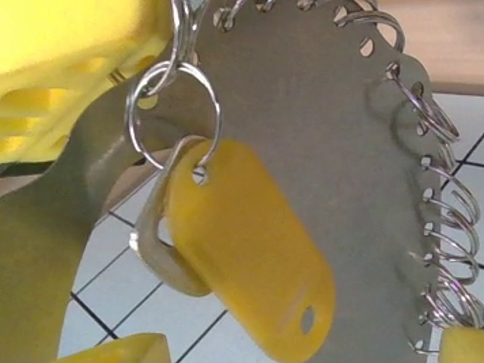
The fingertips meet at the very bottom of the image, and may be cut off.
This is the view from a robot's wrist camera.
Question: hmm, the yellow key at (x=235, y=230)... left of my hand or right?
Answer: The answer is left.

